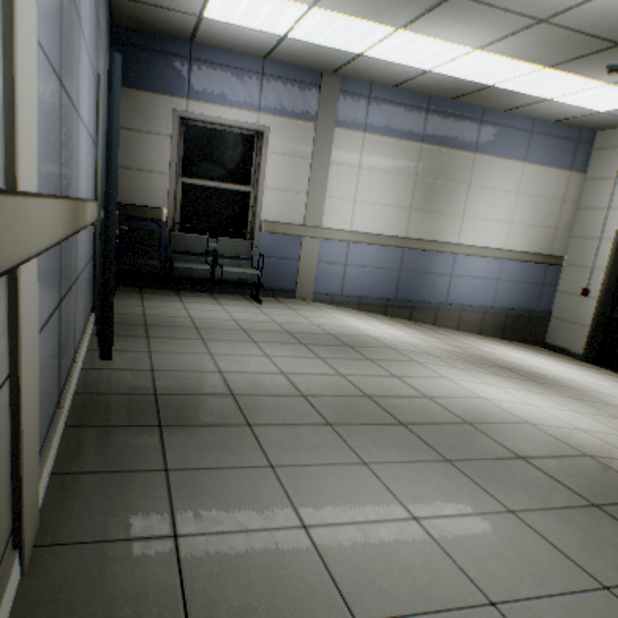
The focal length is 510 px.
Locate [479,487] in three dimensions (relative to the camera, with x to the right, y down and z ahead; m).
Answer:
(0.84, 0.89, 2.47)

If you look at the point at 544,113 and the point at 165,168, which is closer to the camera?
the point at 165,168

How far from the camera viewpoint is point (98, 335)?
3.92 meters

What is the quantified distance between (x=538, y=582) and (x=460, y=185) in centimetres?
773

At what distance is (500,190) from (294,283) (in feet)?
12.9

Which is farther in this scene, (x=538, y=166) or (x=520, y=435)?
(x=538, y=166)

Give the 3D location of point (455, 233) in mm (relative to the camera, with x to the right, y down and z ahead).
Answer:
(2473, -1247, 8865)

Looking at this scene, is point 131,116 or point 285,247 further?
point 285,247

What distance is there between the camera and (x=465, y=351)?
6.56m

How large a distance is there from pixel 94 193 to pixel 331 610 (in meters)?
4.14

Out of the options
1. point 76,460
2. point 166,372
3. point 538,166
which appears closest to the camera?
point 76,460

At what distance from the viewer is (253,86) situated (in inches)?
289

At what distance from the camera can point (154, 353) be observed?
4.05 metres

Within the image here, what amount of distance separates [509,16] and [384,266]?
399 cm

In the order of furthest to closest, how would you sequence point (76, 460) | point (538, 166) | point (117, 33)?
point (538, 166) → point (117, 33) → point (76, 460)

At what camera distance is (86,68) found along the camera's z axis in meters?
3.42

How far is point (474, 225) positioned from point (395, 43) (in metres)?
3.68

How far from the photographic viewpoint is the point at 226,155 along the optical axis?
7557mm

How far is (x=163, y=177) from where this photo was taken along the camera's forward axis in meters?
7.15

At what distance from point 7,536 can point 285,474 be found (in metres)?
1.23

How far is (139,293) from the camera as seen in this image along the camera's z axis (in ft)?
22.3

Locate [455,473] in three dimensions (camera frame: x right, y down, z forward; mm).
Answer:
(758, 859, 2591)

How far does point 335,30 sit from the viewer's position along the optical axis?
603 cm
